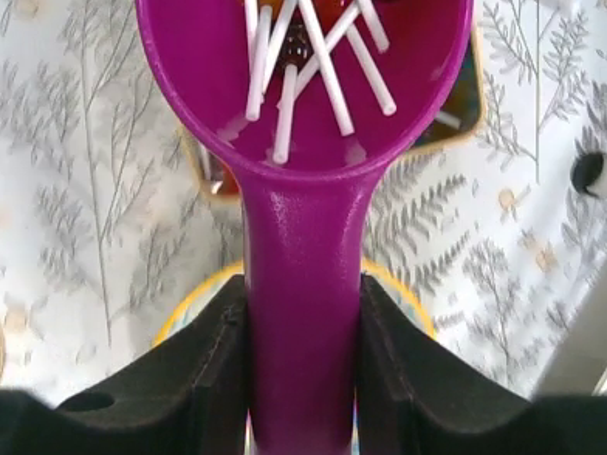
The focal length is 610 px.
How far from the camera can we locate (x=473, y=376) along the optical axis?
0.09 metres

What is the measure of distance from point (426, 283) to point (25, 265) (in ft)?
0.61

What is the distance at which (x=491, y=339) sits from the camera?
322mm

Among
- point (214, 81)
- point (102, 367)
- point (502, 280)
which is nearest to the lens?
point (214, 81)

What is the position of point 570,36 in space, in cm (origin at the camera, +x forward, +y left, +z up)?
(28.7, -12.9, 9.2)

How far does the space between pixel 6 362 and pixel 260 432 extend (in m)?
0.19

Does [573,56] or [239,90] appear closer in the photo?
[239,90]

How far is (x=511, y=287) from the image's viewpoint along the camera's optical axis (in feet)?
1.04

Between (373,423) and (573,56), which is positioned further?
(573,56)

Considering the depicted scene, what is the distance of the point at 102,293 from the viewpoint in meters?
0.27

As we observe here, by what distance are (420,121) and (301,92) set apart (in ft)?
0.09

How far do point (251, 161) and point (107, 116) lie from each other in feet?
0.55

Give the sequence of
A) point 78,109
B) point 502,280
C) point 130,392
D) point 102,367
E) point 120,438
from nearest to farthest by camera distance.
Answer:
point 120,438, point 130,392, point 78,109, point 102,367, point 502,280

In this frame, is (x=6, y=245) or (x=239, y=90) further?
(x=6, y=245)

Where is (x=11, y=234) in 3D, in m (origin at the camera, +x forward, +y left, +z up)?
(0.257, 0.123, -0.003)

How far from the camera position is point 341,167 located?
0.11 m

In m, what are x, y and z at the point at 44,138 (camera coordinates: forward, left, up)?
(0.249, 0.107, 0.037)

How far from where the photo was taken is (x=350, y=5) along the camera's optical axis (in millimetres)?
116

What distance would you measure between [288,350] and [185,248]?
0.17 metres

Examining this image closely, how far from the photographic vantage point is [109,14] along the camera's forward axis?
0.24m

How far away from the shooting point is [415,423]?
64mm

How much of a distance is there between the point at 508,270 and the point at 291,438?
21.9 cm

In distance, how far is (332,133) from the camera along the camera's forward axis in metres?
0.11
